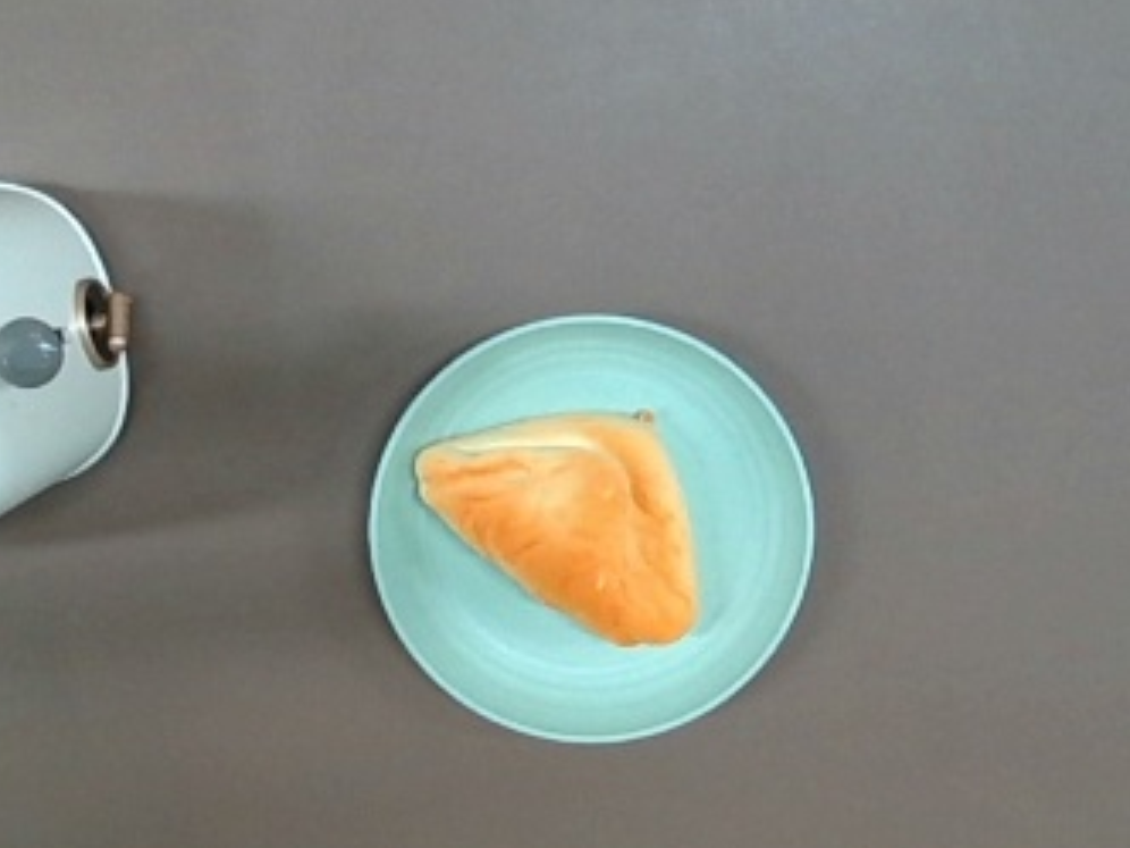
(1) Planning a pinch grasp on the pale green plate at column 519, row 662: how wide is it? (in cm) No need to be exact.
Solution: 20cm
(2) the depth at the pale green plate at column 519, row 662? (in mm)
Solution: 613mm
